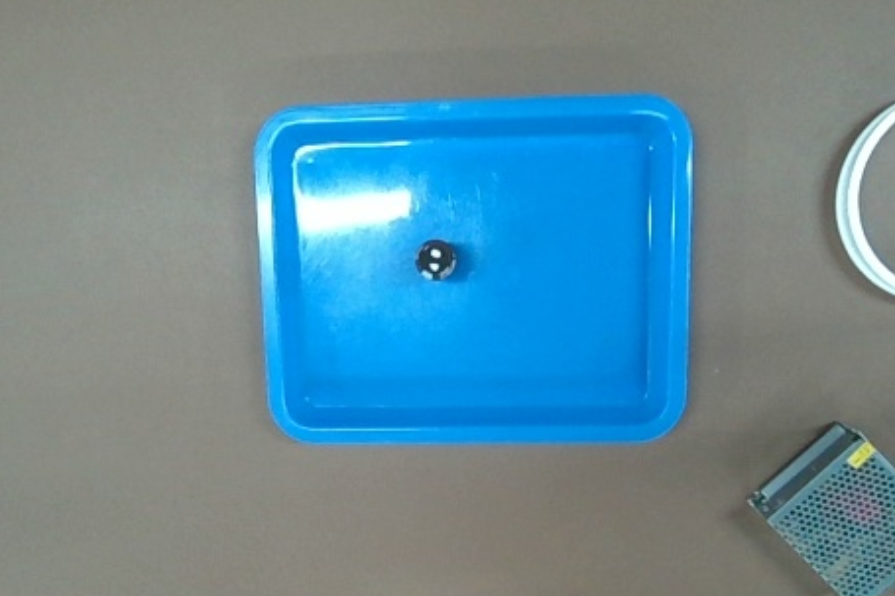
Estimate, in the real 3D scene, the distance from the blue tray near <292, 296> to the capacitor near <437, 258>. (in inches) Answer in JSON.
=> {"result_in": 5.2}
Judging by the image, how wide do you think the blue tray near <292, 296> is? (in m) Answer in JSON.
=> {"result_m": 0.339}
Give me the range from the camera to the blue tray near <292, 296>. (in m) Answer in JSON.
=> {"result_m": 0.625}
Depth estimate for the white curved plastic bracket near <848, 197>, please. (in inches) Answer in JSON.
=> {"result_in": 22.8}
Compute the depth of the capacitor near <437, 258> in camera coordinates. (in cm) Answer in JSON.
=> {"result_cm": 57.6}
